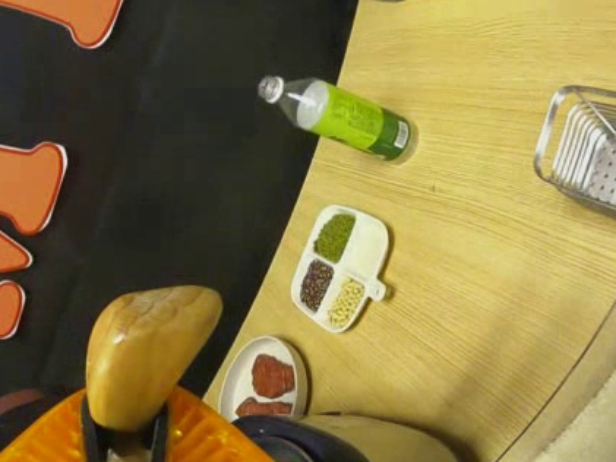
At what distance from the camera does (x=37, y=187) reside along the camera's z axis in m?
0.599

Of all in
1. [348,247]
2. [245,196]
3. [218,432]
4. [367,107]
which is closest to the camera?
[218,432]

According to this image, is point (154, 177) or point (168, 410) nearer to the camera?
point (168, 410)

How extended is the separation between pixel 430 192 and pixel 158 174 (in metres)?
0.405

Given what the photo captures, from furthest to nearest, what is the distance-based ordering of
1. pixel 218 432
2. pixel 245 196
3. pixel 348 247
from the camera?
pixel 245 196, pixel 348 247, pixel 218 432

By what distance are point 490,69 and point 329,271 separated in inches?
14.23

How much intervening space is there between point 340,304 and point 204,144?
1.126 ft

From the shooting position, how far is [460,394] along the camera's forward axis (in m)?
0.433

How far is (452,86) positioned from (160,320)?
1.730ft

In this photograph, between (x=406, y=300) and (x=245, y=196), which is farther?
(x=245, y=196)

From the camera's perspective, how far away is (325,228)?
2.264 ft

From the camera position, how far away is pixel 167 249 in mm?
737

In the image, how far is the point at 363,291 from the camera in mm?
589

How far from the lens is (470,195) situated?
495mm

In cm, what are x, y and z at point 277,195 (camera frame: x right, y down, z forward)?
(-5.2, -6.8, 79.5)

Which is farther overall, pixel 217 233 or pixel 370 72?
pixel 217 233

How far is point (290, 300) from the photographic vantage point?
29.27 inches

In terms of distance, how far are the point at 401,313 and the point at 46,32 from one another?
0.636 metres

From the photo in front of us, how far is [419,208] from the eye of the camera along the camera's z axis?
558 mm

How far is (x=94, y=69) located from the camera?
583mm

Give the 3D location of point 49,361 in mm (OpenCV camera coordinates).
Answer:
(-436, 283, 717)

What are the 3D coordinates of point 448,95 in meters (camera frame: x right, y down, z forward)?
(0.185, -0.174, 0.542)

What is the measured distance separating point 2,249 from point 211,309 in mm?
649
